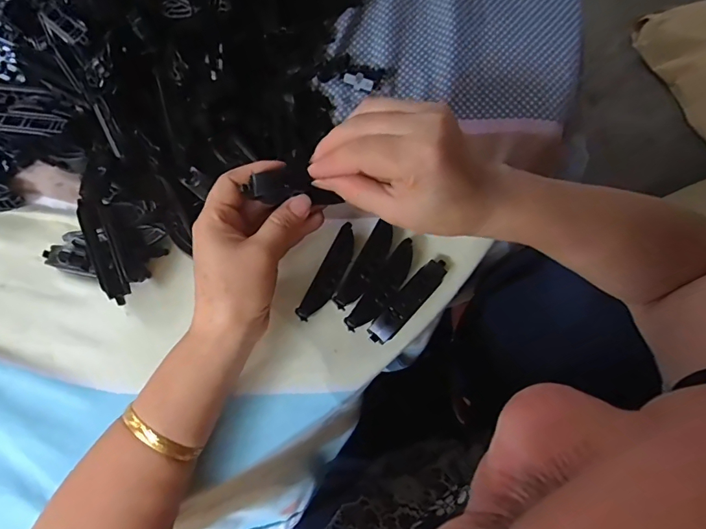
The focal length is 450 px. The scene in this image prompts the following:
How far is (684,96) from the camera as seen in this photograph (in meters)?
1.58

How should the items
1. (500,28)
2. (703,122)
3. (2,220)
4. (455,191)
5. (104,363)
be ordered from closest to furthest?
1. (455,191)
2. (104,363)
3. (2,220)
4. (500,28)
5. (703,122)

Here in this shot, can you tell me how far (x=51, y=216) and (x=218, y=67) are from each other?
182mm

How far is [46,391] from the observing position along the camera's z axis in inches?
12.22

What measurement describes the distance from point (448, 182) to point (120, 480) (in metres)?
0.25

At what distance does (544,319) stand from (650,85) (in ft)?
4.34

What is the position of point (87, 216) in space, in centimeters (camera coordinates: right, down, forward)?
(-18.8, -3.4, 30.7)

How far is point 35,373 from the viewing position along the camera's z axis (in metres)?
0.31

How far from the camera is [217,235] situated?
27.1cm

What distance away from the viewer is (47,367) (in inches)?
12.40

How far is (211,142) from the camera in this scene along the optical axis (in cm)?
33.1

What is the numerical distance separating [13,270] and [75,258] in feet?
0.20

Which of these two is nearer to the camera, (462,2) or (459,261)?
(459,261)

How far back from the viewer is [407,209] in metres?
0.27

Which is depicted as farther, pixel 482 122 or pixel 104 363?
pixel 482 122

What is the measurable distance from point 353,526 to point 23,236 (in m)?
0.35

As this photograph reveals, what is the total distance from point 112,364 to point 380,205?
0.738ft

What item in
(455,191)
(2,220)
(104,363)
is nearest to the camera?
(455,191)

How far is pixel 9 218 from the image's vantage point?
35.5 centimetres

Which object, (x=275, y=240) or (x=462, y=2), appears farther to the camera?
(x=462, y=2)

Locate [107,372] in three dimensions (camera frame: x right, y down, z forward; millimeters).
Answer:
(-178, 79, 314)

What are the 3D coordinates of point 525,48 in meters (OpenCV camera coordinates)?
(0.153, -0.193, 0.411)

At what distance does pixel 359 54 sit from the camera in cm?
41.1
